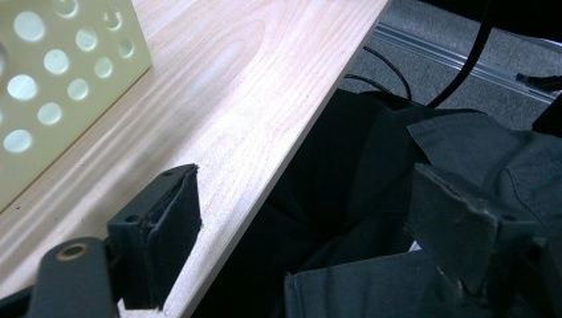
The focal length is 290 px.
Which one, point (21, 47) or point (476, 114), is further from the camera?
point (476, 114)

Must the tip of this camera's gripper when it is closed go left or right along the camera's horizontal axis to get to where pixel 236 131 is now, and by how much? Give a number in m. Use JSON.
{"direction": "left", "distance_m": 0.032}

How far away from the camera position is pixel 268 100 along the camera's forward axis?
15.5 cm

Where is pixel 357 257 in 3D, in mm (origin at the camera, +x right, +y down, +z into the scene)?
(57, 74, 216)

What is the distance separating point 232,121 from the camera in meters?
0.147

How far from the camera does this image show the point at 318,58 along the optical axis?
0.173 m

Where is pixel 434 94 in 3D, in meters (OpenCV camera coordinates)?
(0.513, -0.217, 0.961)

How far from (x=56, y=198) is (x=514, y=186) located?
29.1 centimetres

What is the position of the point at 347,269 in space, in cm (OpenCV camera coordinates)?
(4.4, 7.3, 18.9)

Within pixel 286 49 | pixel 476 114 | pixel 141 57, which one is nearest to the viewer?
pixel 141 57

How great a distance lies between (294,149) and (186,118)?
57mm

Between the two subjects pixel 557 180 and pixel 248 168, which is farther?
pixel 557 180

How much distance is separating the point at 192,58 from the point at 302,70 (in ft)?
0.210

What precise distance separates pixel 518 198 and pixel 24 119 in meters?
0.297

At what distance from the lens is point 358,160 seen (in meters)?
0.266

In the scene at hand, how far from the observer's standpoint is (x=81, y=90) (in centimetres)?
12.5

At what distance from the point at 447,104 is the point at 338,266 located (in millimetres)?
941

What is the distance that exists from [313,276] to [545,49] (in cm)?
144.8

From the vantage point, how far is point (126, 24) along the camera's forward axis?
0.132m

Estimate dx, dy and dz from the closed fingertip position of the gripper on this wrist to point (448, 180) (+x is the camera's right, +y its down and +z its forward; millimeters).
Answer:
(37, -1, -34)

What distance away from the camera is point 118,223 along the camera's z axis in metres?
0.063

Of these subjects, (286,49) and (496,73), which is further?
(496,73)

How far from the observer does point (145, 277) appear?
64 millimetres

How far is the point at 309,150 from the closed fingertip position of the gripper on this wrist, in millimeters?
167

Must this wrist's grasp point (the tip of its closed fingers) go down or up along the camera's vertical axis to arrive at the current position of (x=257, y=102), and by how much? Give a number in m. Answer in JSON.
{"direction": "up", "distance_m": 0.038}

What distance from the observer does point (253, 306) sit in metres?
0.193

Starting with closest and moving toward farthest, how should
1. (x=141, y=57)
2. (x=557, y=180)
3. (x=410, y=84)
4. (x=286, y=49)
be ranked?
(x=141, y=57) < (x=286, y=49) < (x=557, y=180) < (x=410, y=84)
